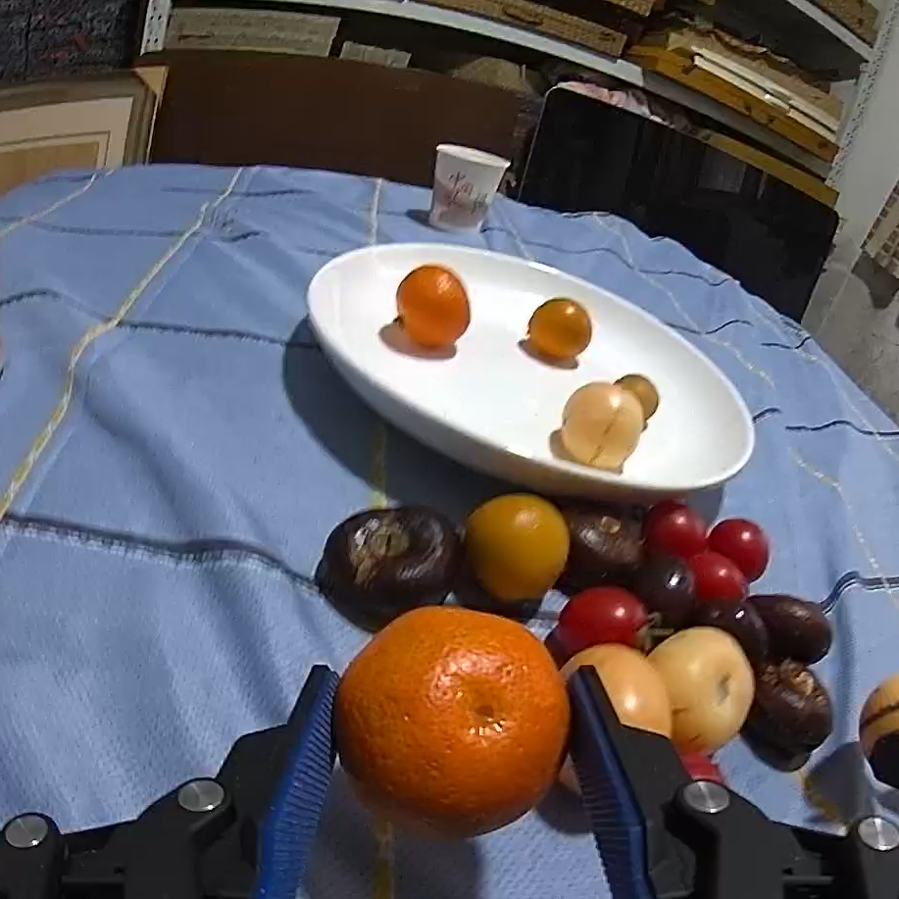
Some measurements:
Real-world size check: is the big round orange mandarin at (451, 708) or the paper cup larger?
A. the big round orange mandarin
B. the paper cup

B.

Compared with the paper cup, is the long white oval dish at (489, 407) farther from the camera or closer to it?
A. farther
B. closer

B.

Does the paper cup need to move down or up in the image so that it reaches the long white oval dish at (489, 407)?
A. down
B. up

A.

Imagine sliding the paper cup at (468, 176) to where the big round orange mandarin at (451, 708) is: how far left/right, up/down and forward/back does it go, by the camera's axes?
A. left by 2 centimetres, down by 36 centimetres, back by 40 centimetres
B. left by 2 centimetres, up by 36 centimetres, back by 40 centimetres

A.

